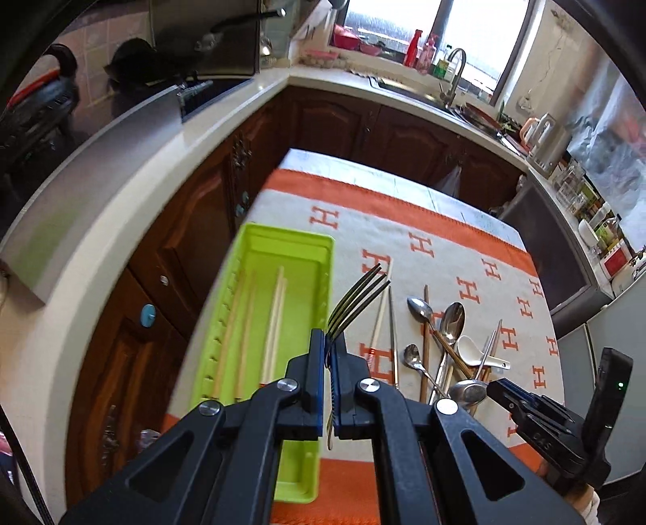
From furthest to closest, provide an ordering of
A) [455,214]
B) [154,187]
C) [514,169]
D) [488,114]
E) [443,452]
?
[488,114] > [514,169] > [455,214] > [154,187] > [443,452]

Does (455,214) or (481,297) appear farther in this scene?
(455,214)

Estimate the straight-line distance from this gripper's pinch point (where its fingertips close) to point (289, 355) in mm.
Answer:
151

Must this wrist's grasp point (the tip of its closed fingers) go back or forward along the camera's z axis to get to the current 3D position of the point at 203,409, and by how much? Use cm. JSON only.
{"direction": "back", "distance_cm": 6.8}

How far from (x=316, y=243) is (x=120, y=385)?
35.8 centimetres

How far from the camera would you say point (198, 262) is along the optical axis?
1.627ft

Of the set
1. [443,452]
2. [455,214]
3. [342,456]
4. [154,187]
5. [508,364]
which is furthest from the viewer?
[455,214]

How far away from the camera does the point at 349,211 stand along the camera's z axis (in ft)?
1.385

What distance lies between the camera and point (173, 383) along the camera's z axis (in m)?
0.427

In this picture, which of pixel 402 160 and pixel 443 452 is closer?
pixel 443 452

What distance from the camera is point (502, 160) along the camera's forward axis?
78.2cm

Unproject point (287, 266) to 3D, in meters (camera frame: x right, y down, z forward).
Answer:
(-0.045, -0.010, 0.332)

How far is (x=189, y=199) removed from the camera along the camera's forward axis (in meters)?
0.396

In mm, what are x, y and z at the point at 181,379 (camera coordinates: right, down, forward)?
(-154, 116, 226)

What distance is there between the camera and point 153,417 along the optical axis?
33.1 cm

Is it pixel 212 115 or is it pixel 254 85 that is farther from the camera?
pixel 254 85

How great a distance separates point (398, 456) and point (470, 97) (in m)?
1.661

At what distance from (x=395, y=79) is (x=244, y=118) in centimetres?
107.2

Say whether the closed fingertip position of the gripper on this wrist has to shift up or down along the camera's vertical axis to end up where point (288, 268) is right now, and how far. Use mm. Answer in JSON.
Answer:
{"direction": "up", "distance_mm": 42}

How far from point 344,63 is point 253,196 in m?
0.901

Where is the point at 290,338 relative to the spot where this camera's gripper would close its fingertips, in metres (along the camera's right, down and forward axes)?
(-0.036, 0.039, 0.147)

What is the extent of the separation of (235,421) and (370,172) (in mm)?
553

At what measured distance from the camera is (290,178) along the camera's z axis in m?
0.447

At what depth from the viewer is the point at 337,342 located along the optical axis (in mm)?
108

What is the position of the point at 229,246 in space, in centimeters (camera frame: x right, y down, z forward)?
(-26.7, -7.9, 68.2)

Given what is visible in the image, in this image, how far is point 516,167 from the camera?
2.575ft

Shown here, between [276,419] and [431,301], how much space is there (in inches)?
13.20
